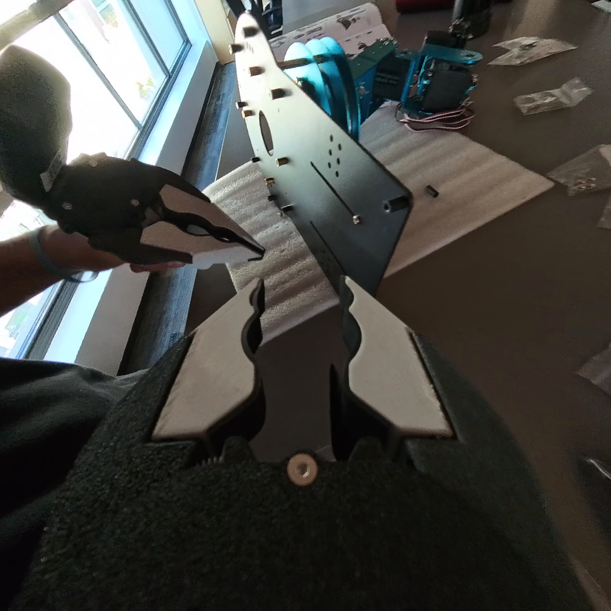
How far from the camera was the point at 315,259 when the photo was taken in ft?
0.862

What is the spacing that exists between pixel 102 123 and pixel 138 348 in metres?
1.955

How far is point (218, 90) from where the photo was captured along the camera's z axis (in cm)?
346.4

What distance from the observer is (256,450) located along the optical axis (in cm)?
19.3

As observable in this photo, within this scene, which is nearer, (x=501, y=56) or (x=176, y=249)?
(x=176, y=249)

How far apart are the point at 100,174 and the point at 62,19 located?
3068mm

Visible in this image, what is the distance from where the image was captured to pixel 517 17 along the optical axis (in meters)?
0.401

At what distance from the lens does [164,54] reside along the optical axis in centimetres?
310.1

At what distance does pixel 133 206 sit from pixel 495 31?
0.582m

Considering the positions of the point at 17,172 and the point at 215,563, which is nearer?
the point at 215,563

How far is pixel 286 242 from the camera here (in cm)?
28.4

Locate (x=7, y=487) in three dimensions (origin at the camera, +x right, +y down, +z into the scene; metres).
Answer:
(-0.219, 0.133, 0.188)

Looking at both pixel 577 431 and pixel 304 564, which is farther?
pixel 577 431

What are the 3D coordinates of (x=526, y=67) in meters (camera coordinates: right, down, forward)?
(0.287, -0.309, 0.333)

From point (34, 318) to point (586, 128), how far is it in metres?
2.150

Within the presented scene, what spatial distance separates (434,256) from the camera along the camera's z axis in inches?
9.27

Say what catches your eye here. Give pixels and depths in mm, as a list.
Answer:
- brown table (496, 314): 198 mm
- blue servo bracket assembly (436, 79): 290 mm

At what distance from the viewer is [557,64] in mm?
323
